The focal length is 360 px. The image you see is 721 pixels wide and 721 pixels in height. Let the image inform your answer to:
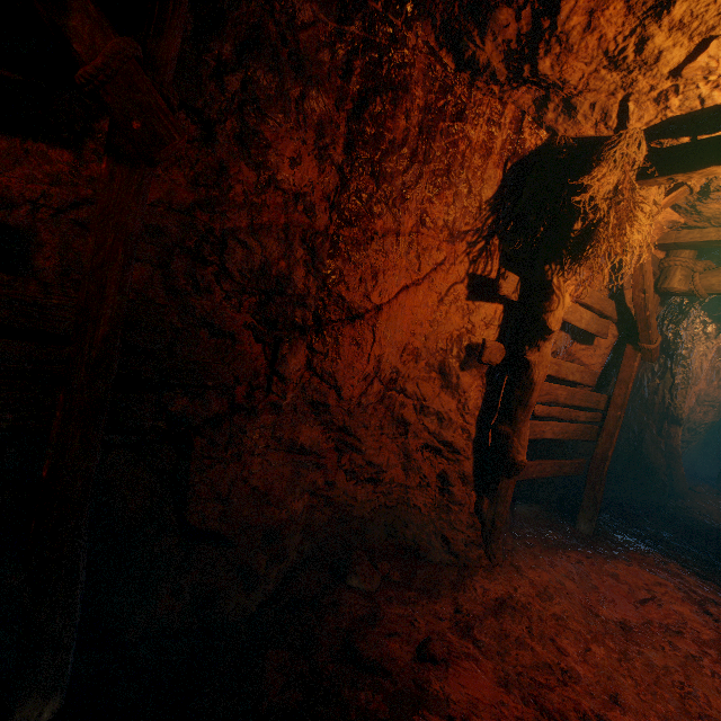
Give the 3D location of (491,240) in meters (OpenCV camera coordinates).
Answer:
(1.38, -1.26, 3.78)

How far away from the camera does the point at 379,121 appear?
9.12 feet

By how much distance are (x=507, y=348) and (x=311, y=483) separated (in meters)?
2.41

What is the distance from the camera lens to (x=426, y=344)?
3588 millimetres

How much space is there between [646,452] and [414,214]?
7570 millimetres

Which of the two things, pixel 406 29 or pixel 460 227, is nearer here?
pixel 406 29

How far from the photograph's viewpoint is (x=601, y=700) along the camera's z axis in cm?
251

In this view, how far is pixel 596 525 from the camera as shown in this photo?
5836 mm

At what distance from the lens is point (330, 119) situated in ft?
8.57

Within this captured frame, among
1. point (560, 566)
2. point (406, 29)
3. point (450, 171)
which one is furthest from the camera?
point (560, 566)

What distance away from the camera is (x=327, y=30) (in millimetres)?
2488

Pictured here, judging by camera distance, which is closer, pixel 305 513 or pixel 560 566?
pixel 305 513

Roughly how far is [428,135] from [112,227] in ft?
8.56

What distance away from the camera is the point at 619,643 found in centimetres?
315

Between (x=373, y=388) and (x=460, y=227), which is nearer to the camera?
(x=373, y=388)

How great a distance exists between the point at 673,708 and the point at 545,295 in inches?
131

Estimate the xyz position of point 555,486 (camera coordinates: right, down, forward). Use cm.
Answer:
(342, 220, 632)

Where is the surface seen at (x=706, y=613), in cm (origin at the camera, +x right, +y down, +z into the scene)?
(359, 262, 374)

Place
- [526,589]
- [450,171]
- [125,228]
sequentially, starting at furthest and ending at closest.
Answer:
[526,589] > [450,171] > [125,228]

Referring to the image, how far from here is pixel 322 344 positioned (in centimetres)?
282

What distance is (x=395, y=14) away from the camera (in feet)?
8.47

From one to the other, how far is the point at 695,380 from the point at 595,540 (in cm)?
631

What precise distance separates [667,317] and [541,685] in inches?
276
